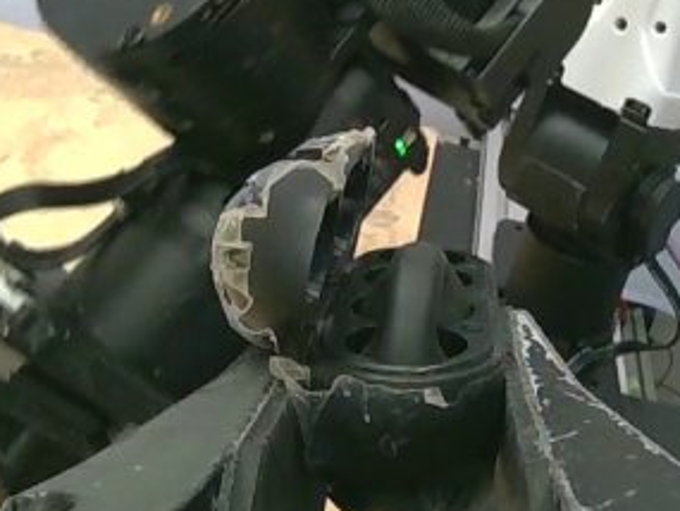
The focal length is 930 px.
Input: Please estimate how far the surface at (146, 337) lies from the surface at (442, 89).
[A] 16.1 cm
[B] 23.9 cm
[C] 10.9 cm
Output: C
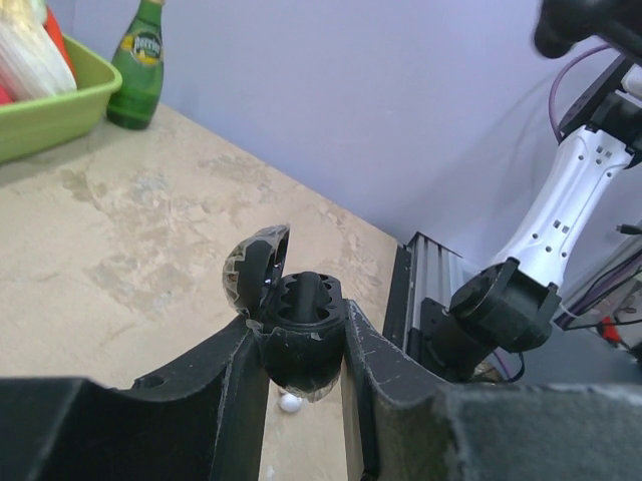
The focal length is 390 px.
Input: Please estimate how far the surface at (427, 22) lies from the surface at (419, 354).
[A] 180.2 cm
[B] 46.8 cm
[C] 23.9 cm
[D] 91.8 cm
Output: B
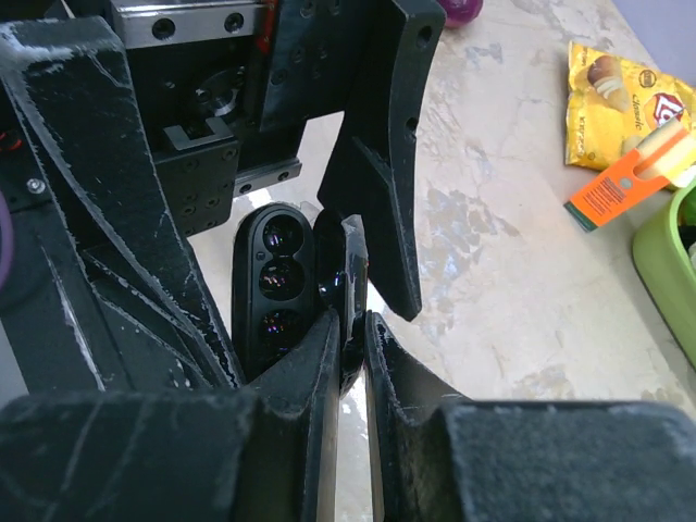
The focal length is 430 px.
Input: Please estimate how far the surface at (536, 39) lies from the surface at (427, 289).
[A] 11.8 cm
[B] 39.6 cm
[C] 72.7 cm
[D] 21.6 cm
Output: B
